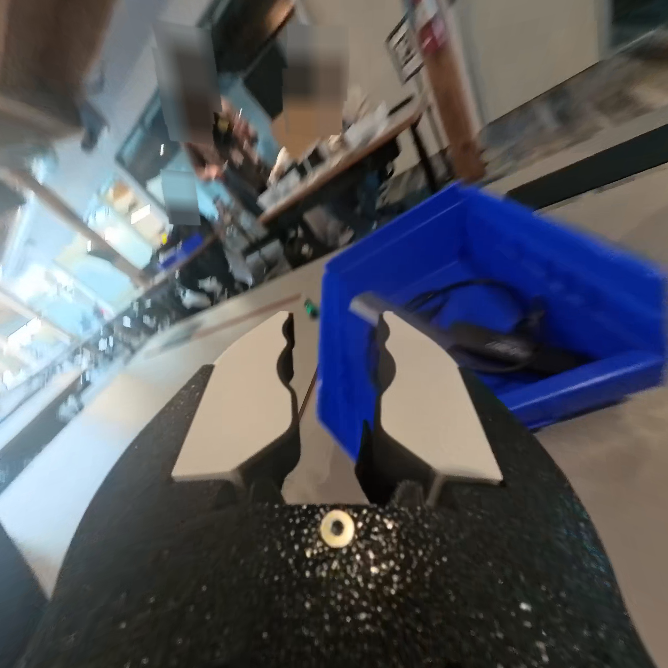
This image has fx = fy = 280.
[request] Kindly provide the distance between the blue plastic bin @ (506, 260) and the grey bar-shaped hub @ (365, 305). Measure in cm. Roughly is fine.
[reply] 16cm
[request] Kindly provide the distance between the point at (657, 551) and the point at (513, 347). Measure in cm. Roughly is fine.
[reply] 14cm
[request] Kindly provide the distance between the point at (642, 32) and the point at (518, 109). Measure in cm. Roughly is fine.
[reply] 92cm
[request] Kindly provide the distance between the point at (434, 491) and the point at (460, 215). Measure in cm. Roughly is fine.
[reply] 39cm
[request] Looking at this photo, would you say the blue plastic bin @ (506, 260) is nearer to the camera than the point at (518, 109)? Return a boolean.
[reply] True
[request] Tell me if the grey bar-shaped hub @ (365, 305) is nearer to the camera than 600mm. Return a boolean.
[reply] True
